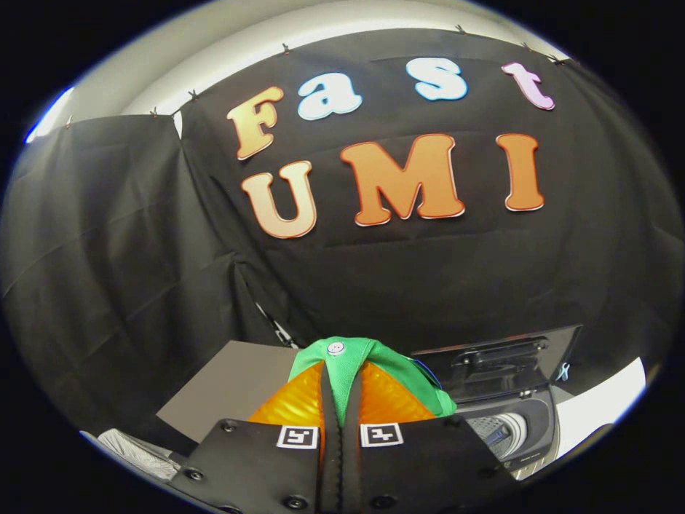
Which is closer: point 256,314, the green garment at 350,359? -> green garment at 350,359
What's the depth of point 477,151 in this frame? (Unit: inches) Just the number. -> 25
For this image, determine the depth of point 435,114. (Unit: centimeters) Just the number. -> 62
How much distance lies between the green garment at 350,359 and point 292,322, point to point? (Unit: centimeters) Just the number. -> 123
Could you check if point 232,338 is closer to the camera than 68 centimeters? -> Nope.
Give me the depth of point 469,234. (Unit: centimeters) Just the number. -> 75
